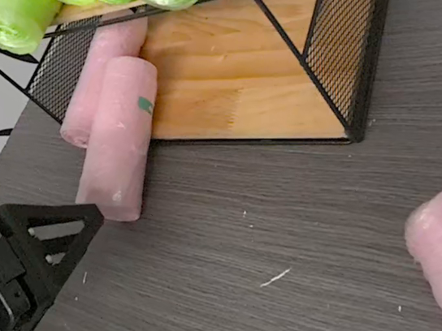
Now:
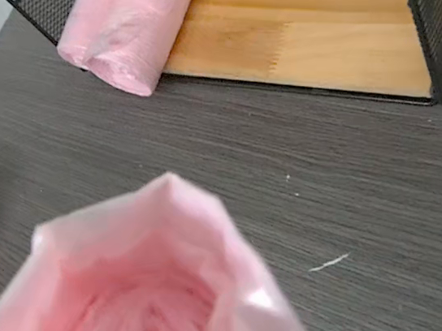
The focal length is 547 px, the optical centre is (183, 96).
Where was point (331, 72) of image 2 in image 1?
[274, 125]
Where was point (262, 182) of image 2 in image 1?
[225, 220]
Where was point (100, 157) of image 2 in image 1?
hidden
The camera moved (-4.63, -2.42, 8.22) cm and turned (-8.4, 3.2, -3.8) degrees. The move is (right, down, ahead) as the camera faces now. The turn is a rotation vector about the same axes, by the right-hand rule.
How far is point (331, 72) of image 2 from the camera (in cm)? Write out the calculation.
In image 1: (274, 125)
Lens distortion: small
With the camera's turn undone = (274, 125) rotated by (8.4, -3.2, 3.8) degrees = (244, 50)
Disparity in x = 244 - 331 = -87 px
Pixels from centre = 244 - 183 = 61 px
Depth = (focal length × move right - pixels from centre × move ahead) / disparity = (547 × (-4.63) - 61 × 8.22) / (-87) = (-2532.61 - 501.42) / (-87) = -3034.03 / (-87) = 34.9 cm
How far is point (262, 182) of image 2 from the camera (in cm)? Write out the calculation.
In image 1: (225, 220)
Lens distortion: small, but non-square pixels can throw off triangulation
Estimated depth ≈ 35.3 cm
